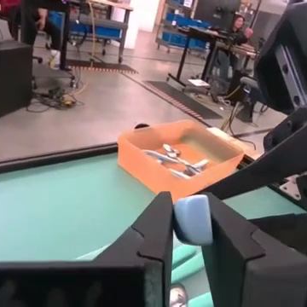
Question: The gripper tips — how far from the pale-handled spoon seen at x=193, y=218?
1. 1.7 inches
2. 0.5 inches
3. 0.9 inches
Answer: 3

